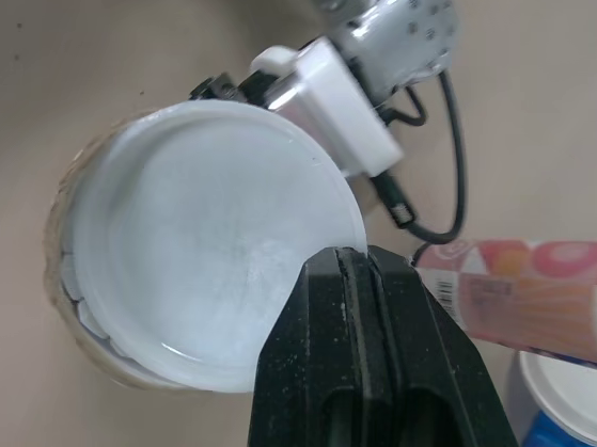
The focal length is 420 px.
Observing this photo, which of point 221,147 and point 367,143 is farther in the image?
point 367,143

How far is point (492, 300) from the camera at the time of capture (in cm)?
23.0

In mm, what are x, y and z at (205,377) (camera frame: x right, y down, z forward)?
(-23, 38, 104)

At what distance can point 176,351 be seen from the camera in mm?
106

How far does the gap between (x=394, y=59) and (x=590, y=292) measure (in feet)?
0.439

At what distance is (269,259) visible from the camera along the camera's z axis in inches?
4.23

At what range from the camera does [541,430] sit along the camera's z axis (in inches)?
13.12

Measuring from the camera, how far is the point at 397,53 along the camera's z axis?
17.9cm

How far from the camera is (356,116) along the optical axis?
5.53 inches

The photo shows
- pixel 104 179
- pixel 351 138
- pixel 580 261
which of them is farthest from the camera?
pixel 580 261

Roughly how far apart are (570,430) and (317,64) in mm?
325

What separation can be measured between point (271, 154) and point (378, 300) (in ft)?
0.153

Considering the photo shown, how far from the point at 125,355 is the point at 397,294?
7.0 cm

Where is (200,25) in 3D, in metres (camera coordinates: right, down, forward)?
(-0.055, -0.112, 0.238)

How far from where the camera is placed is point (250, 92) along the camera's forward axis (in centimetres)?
15.7

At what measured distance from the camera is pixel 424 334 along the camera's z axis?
6.3cm

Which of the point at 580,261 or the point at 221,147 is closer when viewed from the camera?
the point at 221,147

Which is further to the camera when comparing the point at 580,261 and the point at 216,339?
the point at 580,261

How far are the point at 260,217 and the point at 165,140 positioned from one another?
0.029 meters

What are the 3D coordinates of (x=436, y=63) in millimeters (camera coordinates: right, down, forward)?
(64, -74, 190)

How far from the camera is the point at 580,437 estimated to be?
11.71 inches

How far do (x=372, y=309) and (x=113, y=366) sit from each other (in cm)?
7.2

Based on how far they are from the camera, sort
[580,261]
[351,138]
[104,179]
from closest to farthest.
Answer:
[104,179]
[351,138]
[580,261]
